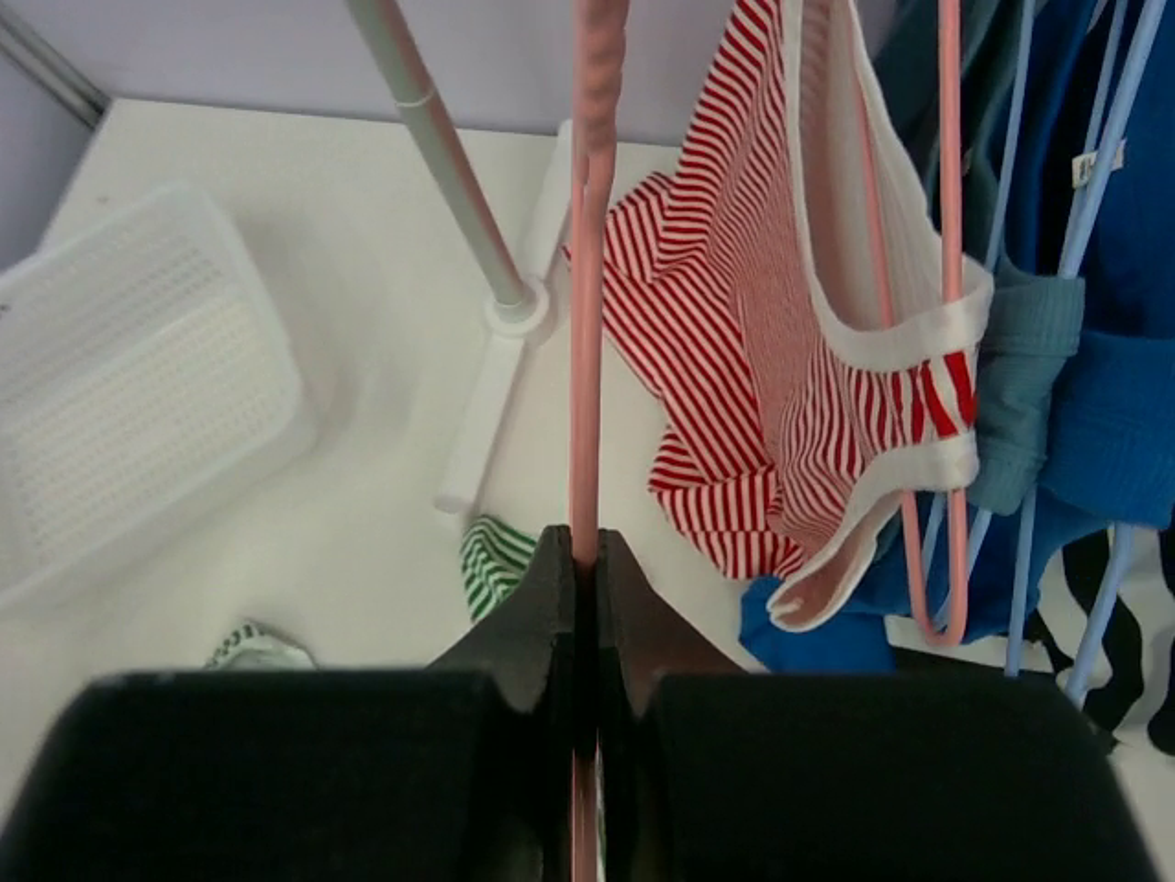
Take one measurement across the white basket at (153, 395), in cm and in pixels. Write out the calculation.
Physical size ≈ 24.7 cm
Edges: (35, 258), (177, 532)
Apparent size = √((177 − 35)² + (532 − 258)²) = 309 px
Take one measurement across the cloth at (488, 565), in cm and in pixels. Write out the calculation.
Physical size ≈ 6.4 cm
Edges: (469, 602), (509, 526)
Apparent size = √((509 − 469)² + (602 − 526)²) = 86 px
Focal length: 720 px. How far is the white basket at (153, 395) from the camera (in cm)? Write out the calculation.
Depth = focal length × physical size ÷ apparent size = 720 × 24.7 ÷ 309 = 57.6 cm
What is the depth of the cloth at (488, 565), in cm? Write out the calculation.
Depth = focal length × physical size ÷ apparent size = 720 × 6.4 ÷ 86 = 53.6 cm
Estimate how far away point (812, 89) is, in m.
0.321
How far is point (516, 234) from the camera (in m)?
0.634
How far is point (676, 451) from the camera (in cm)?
53.6
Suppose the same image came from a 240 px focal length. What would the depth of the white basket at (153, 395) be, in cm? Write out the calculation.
Depth = focal length × physical size ÷ apparent size = 240 × 24.7 ÷ 309 = 19.2 cm
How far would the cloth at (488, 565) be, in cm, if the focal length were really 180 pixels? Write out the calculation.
Depth = focal length × physical size ÷ apparent size = 180 × 6.4 ÷ 86 = 13.4 cm
